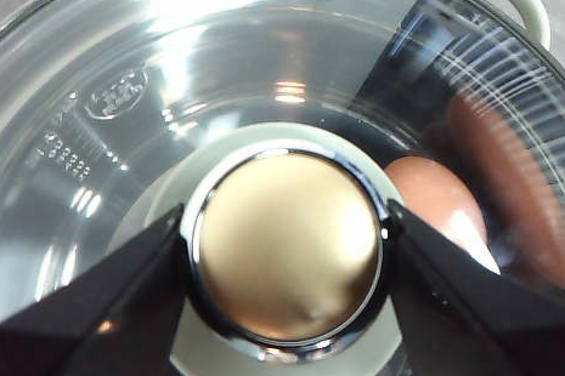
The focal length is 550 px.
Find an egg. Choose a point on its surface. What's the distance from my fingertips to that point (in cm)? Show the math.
Where the fingertips would meet: pixel (285, 220), depth ≈ 13.3 cm
Egg: pixel (438, 197), depth ≈ 24.1 cm
Forward = object depth - fingertip depth = 24.1 - 13.3 = 10.8 cm
Right of the fingertips ≈ 6.6 cm
Down from the fingertips ≈ 1.1 cm
Total distance = √(forward² + right² + down²) = √(10.8² + 6.6² + 1.1²) = 12.7 cm
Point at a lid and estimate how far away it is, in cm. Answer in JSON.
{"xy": [130, 96], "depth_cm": 21.8}
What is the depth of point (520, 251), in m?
0.219
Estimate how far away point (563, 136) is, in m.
0.198
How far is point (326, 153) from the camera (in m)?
0.114
